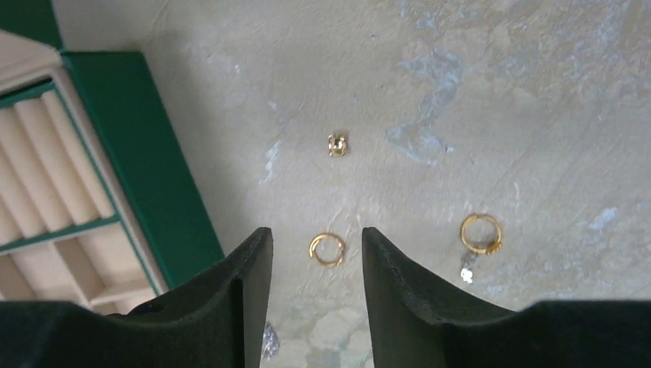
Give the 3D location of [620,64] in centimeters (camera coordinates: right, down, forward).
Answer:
(14.2, -5.8, 18.8)

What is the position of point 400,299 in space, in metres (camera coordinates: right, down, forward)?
(0.015, 0.024, 0.079)

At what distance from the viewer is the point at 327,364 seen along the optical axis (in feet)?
0.88

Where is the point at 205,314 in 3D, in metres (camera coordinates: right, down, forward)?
(-0.021, 0.023, 0.066)

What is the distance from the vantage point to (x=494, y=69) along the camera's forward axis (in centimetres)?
19.5

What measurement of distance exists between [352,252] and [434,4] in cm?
14.3

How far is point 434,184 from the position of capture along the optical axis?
21.8 cm

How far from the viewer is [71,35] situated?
8.47 inches

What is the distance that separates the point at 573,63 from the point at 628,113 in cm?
3.9

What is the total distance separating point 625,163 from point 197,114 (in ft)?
0.77

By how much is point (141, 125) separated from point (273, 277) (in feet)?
0.40

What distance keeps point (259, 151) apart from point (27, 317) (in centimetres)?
19.4

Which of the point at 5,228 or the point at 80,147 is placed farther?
the point at 5,228

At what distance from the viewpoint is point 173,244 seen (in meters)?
0.20

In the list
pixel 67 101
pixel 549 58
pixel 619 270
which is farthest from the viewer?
pixel 619 270

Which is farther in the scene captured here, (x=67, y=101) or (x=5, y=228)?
(x=5, y=228)

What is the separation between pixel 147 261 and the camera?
18.2cm

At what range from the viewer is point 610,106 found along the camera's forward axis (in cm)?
19.4

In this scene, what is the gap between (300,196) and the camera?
9.04 inches

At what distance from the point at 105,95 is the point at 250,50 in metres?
0.07

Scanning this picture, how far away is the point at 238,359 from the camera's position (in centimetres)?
8.4

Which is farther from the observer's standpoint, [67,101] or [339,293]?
[339,293]

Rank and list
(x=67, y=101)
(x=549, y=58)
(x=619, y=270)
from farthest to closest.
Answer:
1. (x=619, y=270)
2. (x=549, y=58)
3. (x=67, y=101)
